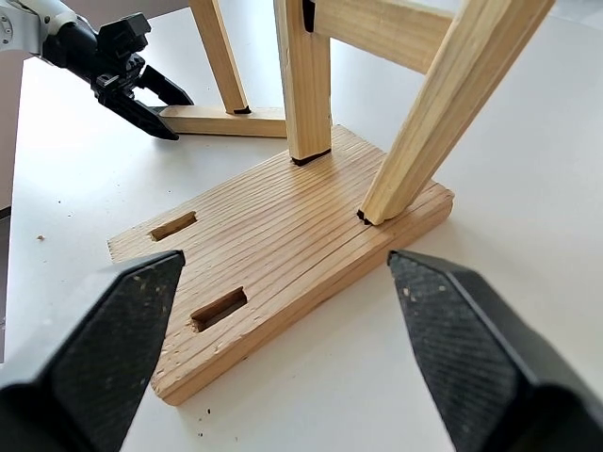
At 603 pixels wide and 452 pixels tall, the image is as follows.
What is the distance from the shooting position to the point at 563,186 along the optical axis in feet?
0.75

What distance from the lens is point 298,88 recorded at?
0.684 feet

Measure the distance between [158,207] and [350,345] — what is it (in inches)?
8.24

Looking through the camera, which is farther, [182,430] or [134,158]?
[134,158]

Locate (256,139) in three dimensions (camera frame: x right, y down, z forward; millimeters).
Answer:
(-44, -113, 318)

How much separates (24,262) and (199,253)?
0.572 ft

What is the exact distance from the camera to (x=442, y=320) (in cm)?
7.0

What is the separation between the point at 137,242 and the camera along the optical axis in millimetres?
212

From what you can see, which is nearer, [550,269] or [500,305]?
[500,305]

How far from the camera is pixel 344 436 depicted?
0.15 m

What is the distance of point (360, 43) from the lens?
16.1 cm

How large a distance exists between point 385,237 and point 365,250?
18 mm

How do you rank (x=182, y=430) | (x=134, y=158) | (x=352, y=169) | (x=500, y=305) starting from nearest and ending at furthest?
(x=500, y=305) < (x=182, y=430) < (x=352, y=169) < (x=134, y=158)

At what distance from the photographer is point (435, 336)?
0.240ft

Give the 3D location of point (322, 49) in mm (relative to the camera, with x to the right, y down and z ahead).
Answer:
(19, -134, 200)

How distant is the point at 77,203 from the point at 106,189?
29 mm

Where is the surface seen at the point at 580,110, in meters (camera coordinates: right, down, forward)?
(0.285, -0.131, 0.282)

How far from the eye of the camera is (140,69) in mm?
329

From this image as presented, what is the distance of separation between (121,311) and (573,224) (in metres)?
0.28

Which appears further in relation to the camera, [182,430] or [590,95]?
[590,95]

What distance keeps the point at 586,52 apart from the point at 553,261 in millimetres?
353

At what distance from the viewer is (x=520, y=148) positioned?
26.0 centimetres

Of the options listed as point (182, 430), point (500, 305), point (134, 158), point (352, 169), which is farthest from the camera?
point (134, 158)
